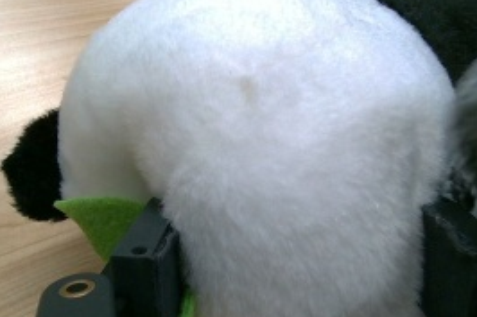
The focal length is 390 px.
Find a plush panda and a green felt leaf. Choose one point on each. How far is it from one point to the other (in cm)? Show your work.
Plush panda: at (257, 108), depth ≈ 7.7 cm
Green felt leaf: at (103, 215), depth ≈ 10.0 cm
Gap in the image plane ≈ 4.5 cm
Depth gap = 10.0 - 7.7 = 2.3 cm
Straight-line distance = √(gap in the image plane² + depth gap²) = √(4.5² + 2.3²) = 5.1 cm
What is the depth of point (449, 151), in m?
0.081
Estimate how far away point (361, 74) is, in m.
0.078
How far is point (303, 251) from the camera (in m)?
0.075
